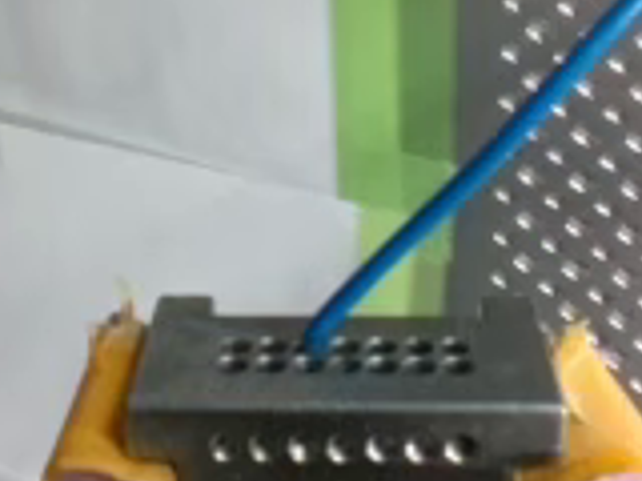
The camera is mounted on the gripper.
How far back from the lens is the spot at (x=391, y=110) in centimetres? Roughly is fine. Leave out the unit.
48
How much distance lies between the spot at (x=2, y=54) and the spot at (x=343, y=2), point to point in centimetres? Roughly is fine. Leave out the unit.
17
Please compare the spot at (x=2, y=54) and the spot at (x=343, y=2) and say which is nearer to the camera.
spot at (x=343, y=2)
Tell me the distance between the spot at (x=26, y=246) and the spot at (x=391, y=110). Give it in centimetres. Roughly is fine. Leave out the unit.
22
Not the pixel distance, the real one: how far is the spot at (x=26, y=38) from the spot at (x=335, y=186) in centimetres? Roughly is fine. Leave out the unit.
16
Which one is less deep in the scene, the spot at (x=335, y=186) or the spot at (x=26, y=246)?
spot at (x=335, y=186)
